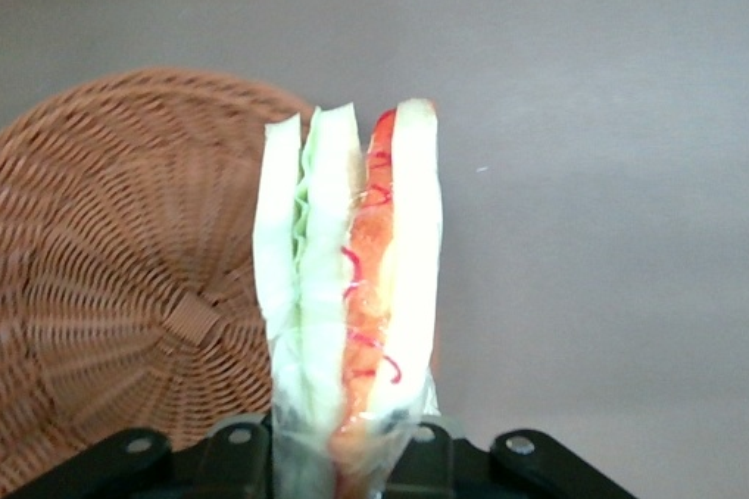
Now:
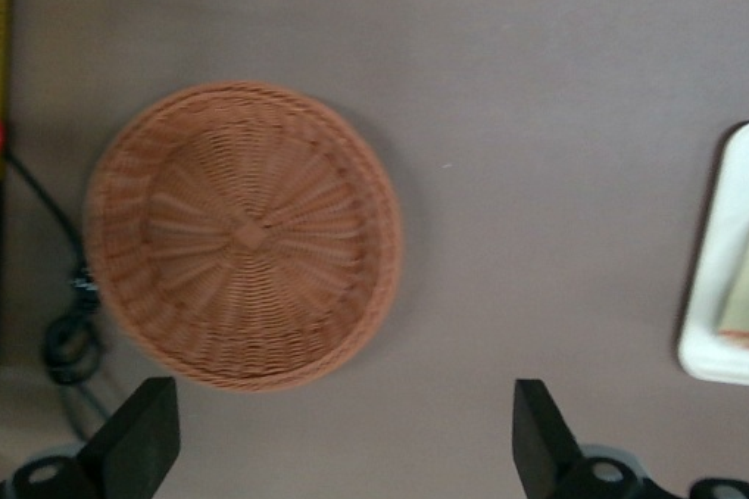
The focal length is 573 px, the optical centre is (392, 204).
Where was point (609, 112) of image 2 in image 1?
[706, 53]
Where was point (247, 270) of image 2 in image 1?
[195, 376]
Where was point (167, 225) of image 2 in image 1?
[59, 325]
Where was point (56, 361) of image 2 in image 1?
out of view
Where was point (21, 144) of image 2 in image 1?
out of view
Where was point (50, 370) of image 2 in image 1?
out of view
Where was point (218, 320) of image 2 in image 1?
hidden
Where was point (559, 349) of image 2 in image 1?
[696, 425]
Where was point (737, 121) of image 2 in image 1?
out of view
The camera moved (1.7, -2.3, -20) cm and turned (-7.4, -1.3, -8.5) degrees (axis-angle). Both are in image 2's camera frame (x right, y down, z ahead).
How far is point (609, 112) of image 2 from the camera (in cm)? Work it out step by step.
In image 1: (706, 53)
Lens distortion: small
Corrected for the turn = (706, 53) rotated by (7.4, 1.3, 8.5) degrees = (761, 21)
Disparity in x = 761 - 609 = 152 px
Pixels from centre = 761 - 392 = 369 px
Depth = (focal length * move right - pixels from centre * move ahead) / disparity = (573 * 1.7 - 369 * (-20)) / 152 = (974.1 - (-7380)) / 152 = 8354.1 / 152 = 55.0 cm
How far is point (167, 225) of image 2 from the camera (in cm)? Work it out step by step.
In image 1: (59, 325)
Lens distortion: small
Corrected for the turn = (59, 325) rotated by (7.4, 1.3, 8.5) degrees = (72, 201)
Disparity in x = 72 - 167 = -95 px
Pixels from centre = 72 - 392 = -320 px
Depth = (focal length * move right - pixels from centre * move ahead) / disparity = (573 * 1.7 - (-320) * (-20)) / (-95) = (974.1 - 6400) / (-95) = -5425.9 / (-95) = 57.1 cm
